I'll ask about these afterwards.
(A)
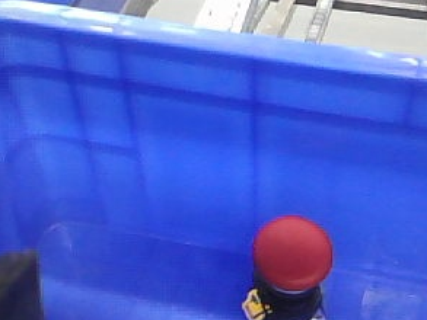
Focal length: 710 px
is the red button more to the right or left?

right

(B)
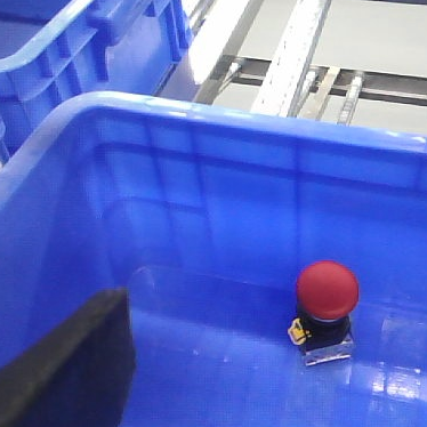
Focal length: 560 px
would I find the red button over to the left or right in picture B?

right

